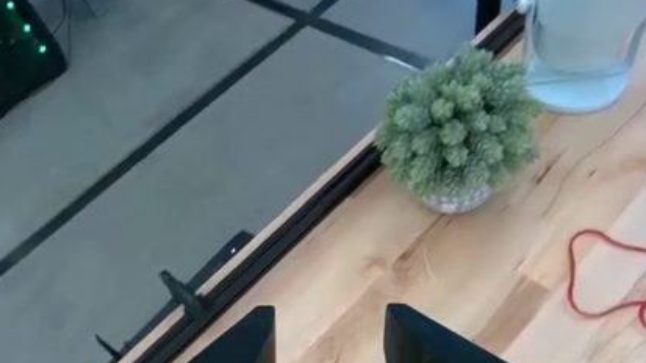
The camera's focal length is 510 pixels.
Query: Measured only along the gripper's pointing direction, how far away from the fingertips is the spiky green plant ball located at (452, 135)? (in cm) Roughly is fine.
Result: 33 cm forward.
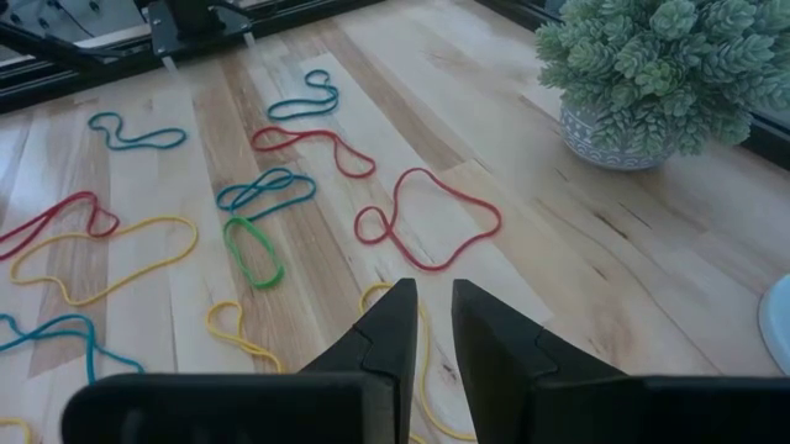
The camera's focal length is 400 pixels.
Query: Measured only along the gripper's pointing direction, how far away from the fingertips is the spiky green plant ball located at (675, 63)? (in cm) Roughly is fine.
Result: 15 cm forward.
